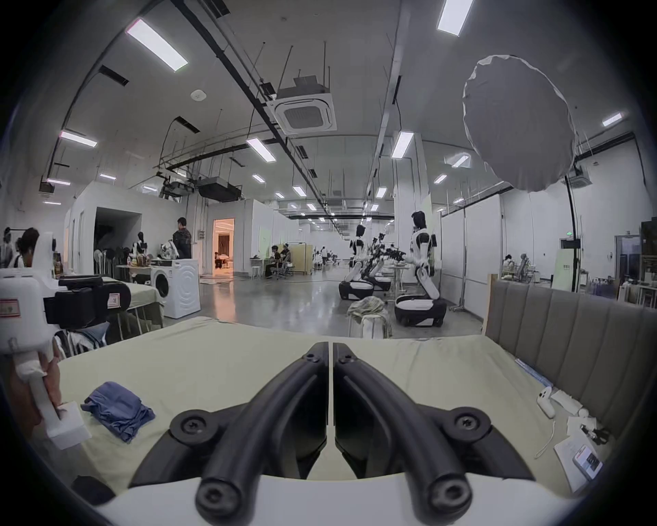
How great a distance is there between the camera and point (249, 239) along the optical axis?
704.4 cm

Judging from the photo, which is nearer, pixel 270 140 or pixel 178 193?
pixel 270 140

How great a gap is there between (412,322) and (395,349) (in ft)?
5.393

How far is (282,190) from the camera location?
28.191 feet

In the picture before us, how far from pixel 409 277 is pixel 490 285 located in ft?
15.234

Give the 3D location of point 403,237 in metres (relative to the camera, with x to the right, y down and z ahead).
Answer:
(2.335, -0.796, 5.759)

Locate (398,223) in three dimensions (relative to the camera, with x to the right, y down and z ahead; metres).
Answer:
(2.223, -1.270, 5.811)

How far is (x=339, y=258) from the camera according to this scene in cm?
835.8

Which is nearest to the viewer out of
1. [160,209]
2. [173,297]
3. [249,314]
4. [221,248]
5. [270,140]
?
[173,297]

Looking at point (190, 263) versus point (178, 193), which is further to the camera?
point (178, 193)

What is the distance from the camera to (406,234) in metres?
5.718

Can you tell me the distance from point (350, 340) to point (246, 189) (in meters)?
9.305

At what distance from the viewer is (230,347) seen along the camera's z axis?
832mm

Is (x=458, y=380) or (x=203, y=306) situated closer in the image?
(x=458, y=380)

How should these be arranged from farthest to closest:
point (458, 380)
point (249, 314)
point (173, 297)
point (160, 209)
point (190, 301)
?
point (160, 209) > point (249, 314) > point (190, 301) > point (173, 297) > point (458, 380)

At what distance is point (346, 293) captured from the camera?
3.947 metres

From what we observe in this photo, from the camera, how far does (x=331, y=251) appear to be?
836.3 cm

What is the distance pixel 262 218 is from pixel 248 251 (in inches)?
61.33

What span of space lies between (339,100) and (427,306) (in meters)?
5.351

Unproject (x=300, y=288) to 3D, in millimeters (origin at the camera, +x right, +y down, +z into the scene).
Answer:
(-780, 707, 5351)

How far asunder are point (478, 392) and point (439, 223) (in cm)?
419.2

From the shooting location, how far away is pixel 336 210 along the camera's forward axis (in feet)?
28.881

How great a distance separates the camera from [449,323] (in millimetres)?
2347
